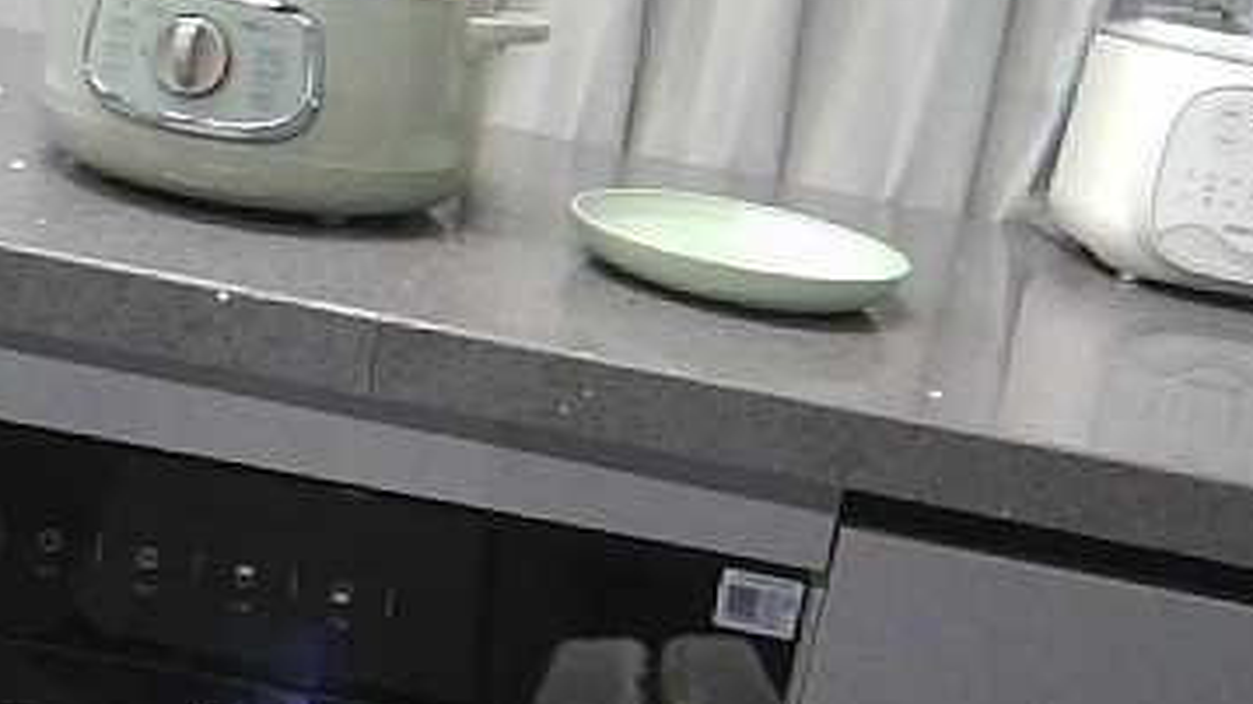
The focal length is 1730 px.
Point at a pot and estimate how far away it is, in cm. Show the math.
Location: (215, 75)
Opposite edges: (48, 32), (477, 116)
Apparent size = sqrt((477 - 48)**2 + (116 - 32)**2) = 437 px
Actual size ~ 23.0 cm
Depth = focal length * actual size / apparent size = 1730 * 23.0 / 437 = 91.1 cm
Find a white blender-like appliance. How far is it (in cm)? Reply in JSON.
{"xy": [1216, 166], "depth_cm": 118.1}
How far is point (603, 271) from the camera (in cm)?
96.0
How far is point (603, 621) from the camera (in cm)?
84.0
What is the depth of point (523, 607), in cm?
84.0
